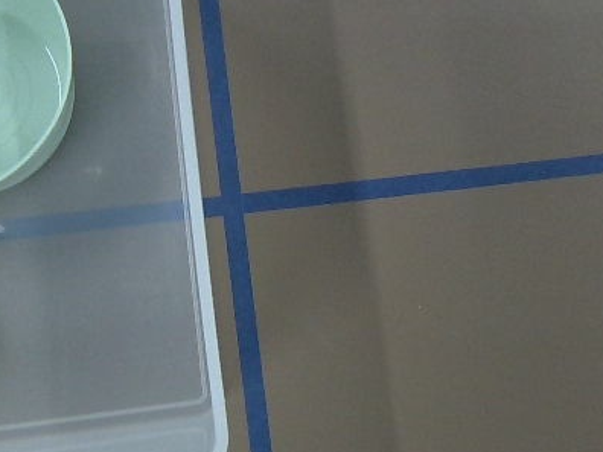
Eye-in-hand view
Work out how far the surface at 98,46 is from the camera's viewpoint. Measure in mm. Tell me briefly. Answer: Along the camera's viewing axis, the surface at 98,46 is 358 mm out.
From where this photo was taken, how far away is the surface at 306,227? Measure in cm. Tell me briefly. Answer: In camera coordinates, the surface at 306,227 has a depth of 35.1 cm.
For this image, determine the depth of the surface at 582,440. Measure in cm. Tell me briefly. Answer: The z-distance from the camera to the surface at 582,440 is 34.1 cm.
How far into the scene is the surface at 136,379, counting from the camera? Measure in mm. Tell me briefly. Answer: From the viewpoint of this photo, the surface at 136,379 is 337 mm away.
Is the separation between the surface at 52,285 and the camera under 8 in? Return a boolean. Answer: false
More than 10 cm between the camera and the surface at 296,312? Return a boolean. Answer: true
